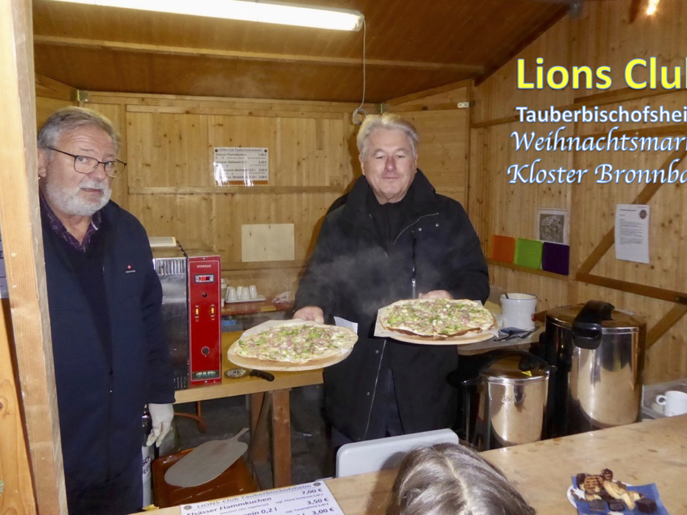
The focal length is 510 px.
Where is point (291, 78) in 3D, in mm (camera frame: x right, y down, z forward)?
(-605, -2063, 5872)

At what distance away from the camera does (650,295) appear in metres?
3.95

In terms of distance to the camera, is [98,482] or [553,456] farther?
[98,482]

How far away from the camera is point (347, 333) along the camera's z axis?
2.23m

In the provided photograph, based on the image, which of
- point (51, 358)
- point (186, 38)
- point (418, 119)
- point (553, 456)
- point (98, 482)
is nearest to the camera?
point (51, 358)

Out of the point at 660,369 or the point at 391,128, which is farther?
the point at 660,369

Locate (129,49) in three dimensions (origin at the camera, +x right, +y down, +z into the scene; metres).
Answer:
(-2.03, -1.97, 4.82)

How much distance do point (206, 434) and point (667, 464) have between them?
12.7ft

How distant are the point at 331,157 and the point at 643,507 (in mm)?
5900

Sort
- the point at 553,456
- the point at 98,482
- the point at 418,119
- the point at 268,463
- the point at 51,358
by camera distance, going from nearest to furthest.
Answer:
the point at 51,358
the point at 553,456
the point at 98,482
the point at 268,463
the point at 418,119

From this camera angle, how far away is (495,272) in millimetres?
5843

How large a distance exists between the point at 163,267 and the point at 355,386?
3.31 ft

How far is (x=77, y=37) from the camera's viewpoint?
4.62 m

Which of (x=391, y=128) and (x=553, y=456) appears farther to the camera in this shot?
(x=391, y=128)

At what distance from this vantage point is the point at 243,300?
566 centimetres

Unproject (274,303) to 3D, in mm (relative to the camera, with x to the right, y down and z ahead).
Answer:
(-761, 510, 5618)

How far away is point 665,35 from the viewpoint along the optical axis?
12.4 ft

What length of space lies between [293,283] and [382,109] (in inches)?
101

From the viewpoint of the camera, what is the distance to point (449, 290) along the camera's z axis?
2.35 meters

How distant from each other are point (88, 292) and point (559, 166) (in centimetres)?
434

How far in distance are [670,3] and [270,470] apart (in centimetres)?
454

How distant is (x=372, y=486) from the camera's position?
1.33m

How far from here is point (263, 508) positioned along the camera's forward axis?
1234 mm
